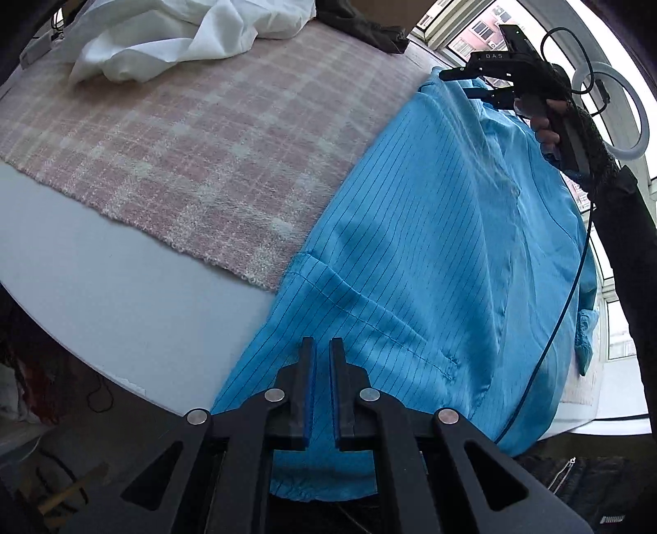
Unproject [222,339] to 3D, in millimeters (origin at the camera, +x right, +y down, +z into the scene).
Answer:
(-50, 31, 113)

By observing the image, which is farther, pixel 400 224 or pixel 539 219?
pixel 539 219

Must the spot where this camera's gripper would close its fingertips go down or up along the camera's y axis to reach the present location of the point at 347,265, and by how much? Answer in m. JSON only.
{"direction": "up", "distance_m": 0.040}

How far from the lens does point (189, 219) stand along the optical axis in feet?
0.39

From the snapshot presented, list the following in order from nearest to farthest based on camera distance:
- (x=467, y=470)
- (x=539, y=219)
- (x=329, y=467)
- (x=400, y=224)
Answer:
1. (x=467, y=470)
2. (x=329, y=467)
3. (x=400, y=224)
4. (x=539, y=219)

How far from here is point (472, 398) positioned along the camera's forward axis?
15.1cm

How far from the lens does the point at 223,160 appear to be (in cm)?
13.3

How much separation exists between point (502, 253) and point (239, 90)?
0.892 feet

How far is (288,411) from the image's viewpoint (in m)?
0.07

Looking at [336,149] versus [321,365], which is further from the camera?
[336,149]

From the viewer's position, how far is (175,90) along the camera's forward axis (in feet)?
0.43

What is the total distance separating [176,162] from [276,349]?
0.402ft

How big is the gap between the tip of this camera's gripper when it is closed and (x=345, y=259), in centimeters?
4.5

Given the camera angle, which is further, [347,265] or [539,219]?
[539,219]

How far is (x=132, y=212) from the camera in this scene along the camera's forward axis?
0.11 meters

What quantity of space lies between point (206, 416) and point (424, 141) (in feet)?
0.79

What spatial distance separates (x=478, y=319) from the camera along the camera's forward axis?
162 millimetres

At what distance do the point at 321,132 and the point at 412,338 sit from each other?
0.15m

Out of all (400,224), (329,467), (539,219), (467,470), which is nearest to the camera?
(467,470)

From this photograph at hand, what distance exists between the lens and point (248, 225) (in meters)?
0.13

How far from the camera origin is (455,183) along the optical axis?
0.19 meters

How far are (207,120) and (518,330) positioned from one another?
0.31 meters

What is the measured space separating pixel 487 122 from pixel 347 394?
0.41 m

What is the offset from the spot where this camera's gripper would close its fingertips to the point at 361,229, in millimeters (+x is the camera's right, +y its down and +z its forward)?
(20, -61, 11)

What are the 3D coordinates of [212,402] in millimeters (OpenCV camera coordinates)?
(-55, 61, 103)

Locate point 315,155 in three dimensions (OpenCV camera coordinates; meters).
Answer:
(-0.007, -0.081, 0.157)

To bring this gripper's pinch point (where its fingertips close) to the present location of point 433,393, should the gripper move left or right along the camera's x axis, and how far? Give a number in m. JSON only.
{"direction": "right", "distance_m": 0.065}
